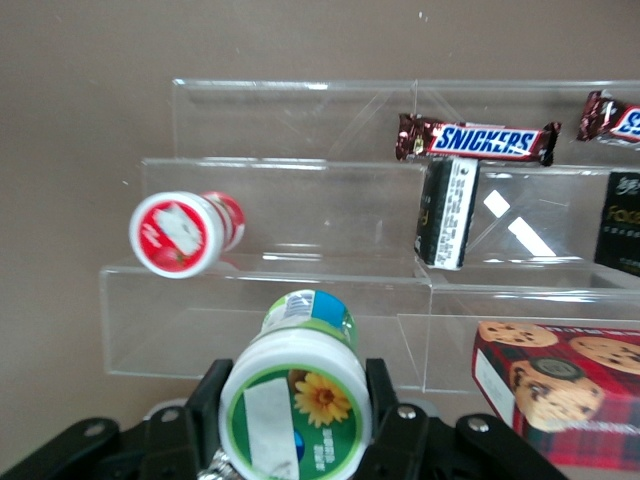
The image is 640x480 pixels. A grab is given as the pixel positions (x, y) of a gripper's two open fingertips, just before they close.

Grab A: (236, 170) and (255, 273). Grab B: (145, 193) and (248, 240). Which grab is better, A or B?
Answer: B

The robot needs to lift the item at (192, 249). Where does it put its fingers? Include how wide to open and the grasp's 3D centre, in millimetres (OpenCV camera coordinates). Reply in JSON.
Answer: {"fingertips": [[173, 176], [209, 284]], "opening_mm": 79, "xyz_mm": [-93, -7, 270]}

